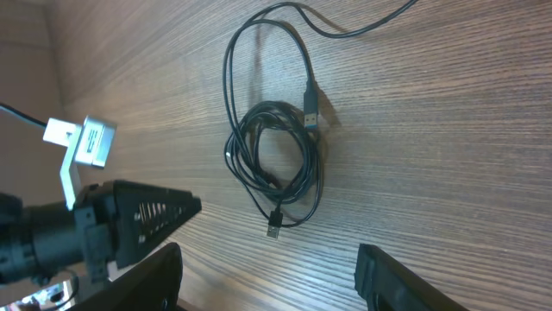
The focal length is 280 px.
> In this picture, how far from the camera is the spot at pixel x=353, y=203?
about 0.279 meters
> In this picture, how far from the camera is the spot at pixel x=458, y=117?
about 0.212 meters
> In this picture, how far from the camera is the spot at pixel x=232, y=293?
about 0.432 meters
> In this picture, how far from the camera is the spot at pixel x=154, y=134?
about 0.501 meters
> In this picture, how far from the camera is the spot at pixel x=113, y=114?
about 0.597 meters
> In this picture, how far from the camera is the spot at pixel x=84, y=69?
about 0.658 meters
